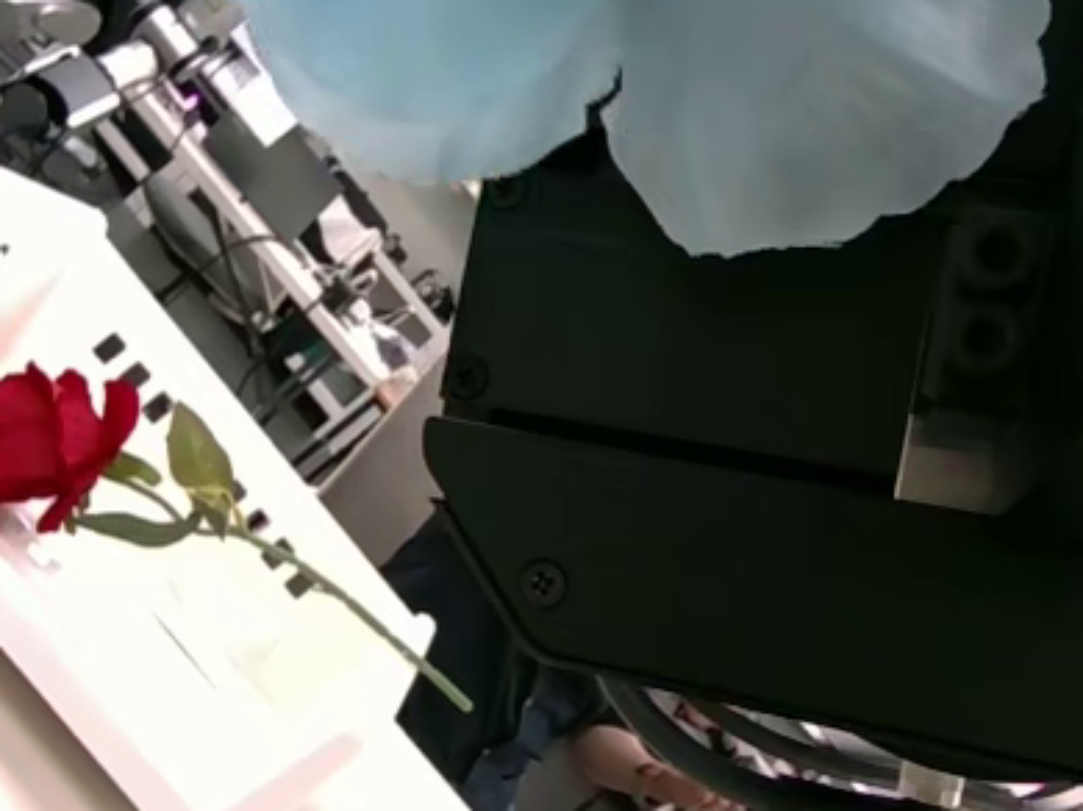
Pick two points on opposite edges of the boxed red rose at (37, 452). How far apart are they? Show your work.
Physical span ≈ 7.5 cm
Edges: (7, 505), (82, 378)
Span in the image = sqrt((82 - 7)^2 + (505 - 378)^2) = 147 px
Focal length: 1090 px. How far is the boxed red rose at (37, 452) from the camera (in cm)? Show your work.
Distance from the camera = focal length * physical span / span in the image = 1090 * 7.5 / 147 = 55.6 cm
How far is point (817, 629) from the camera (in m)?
0.09
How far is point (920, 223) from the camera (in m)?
0.09
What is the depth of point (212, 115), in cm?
295.3
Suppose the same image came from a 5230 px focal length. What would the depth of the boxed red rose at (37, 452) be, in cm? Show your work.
Distance from the camera = focal length * physical span / span in the image = 5230 * 7.5 / 147 = 266.8 cm
